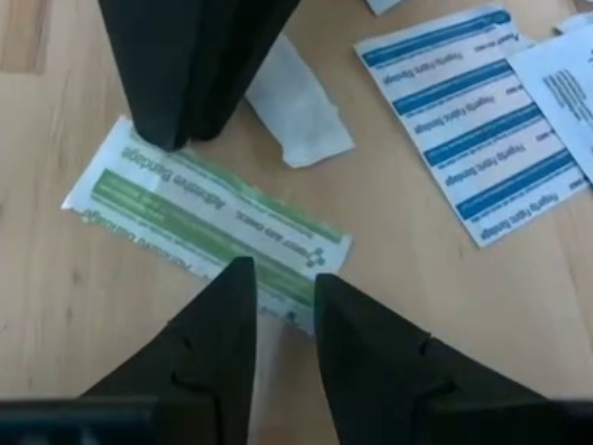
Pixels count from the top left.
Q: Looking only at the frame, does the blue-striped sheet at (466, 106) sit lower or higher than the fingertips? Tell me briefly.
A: In the frame, the blue-striped sheet at (466, 106) appears higher than the fingertips.
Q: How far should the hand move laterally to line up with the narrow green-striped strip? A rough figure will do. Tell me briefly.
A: For the narrow green-striped strip: 2cm to the left.
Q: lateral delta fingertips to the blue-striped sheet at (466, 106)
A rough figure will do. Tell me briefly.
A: 5cm to the right, approximately.
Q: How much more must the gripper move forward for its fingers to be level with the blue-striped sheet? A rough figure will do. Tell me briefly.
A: Something like 4cm.
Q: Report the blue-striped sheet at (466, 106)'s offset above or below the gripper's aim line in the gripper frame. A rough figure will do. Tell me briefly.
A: It's 3cm up in the gripper's frame.
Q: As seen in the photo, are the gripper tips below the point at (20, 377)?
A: No.
